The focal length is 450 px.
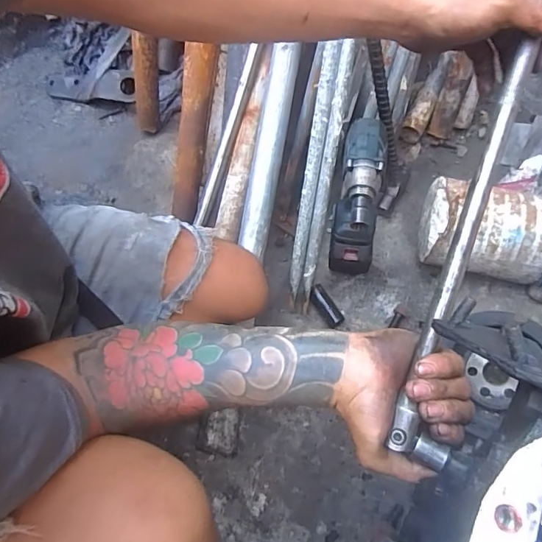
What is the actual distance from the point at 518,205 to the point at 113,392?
2.104 ft

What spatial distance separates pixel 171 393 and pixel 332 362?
124 millimetres

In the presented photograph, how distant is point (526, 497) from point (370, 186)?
0.445 meters

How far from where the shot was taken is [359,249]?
751 millimetres

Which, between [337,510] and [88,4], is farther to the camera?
[337,510]

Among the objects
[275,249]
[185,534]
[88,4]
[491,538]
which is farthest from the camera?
[275,249]

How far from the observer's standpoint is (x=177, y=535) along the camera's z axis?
286 mm

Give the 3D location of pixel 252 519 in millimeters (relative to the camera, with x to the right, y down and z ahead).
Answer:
(-26, 367, 674)

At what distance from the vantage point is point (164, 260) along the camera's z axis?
1.774ft

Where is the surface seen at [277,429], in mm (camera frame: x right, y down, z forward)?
(12, 255, 726)

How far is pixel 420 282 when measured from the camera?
31.33 inches

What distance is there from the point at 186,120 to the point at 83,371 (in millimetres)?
543

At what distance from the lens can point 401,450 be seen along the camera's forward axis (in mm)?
306

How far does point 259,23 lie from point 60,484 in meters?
0.355

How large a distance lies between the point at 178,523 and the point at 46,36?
3.941ft

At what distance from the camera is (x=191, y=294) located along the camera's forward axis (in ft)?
1.833

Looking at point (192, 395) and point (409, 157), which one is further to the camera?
point (409, 157)

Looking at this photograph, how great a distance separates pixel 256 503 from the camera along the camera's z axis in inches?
26.80

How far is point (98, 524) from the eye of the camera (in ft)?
0.932

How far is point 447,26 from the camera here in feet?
1.011

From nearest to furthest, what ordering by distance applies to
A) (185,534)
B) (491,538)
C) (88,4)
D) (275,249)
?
(491,538) < (185,534) < (88,4) < (275,249)

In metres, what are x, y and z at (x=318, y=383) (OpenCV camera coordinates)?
(0.035, 0.081, 0.324)

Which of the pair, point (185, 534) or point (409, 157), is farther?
point (409, 157)
